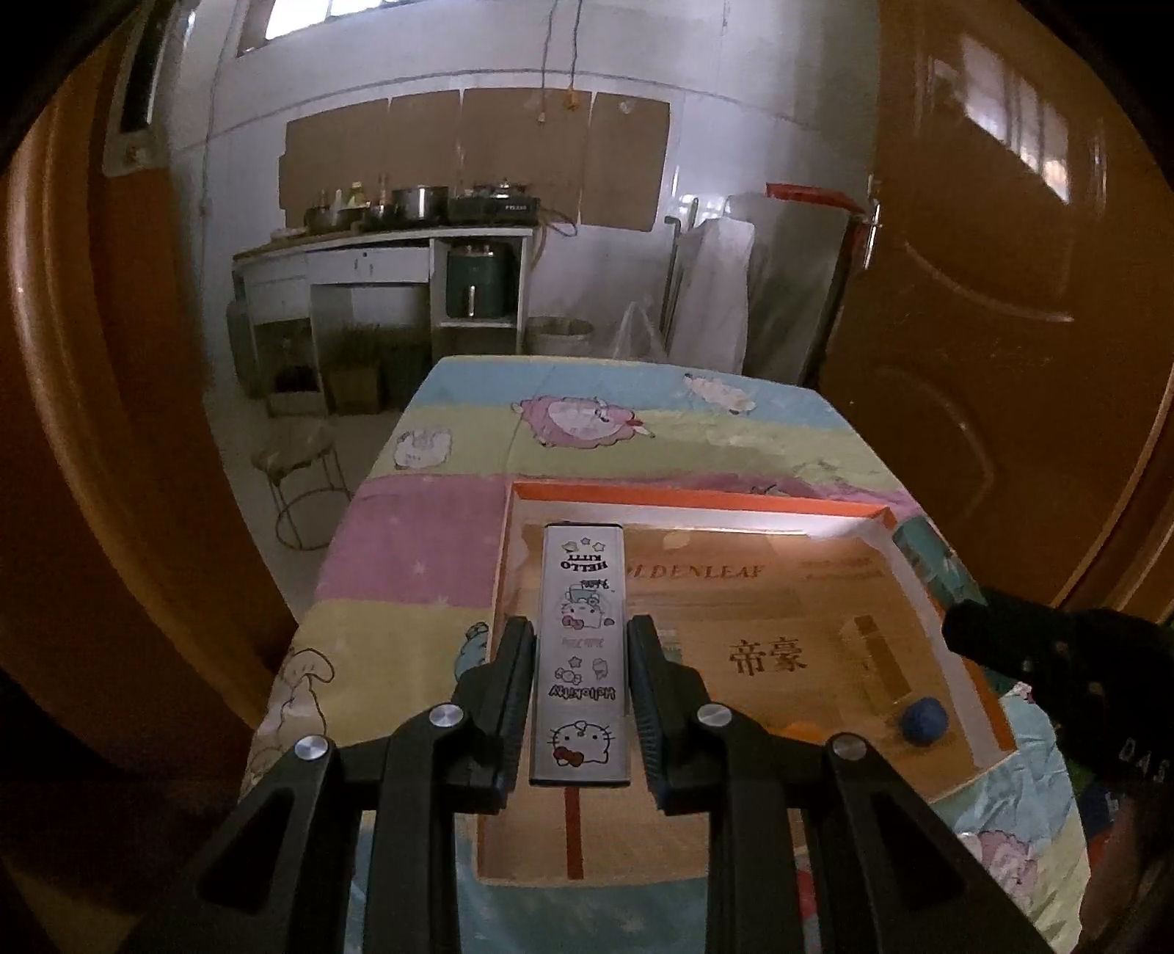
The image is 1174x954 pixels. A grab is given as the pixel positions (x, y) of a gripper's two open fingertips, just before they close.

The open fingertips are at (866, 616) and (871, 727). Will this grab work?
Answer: No

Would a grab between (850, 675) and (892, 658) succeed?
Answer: Yes

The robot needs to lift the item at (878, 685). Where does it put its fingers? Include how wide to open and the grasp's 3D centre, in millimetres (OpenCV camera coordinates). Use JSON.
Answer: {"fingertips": [[840, 615], [899, 725]], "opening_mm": 85, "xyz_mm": [172, 92, 219]}

